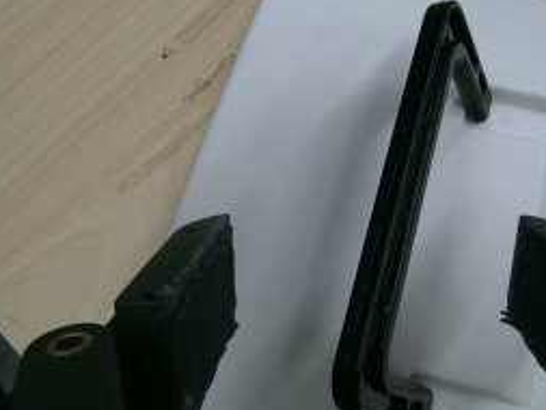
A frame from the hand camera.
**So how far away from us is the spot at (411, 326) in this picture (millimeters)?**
~132 mm

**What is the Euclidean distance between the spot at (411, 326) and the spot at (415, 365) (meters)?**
~0.011 m

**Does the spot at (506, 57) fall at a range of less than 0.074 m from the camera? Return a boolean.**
false

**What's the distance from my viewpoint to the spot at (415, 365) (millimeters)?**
~129 mm

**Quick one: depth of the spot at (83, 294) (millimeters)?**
~182 mm

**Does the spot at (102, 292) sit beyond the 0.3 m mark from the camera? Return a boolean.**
false

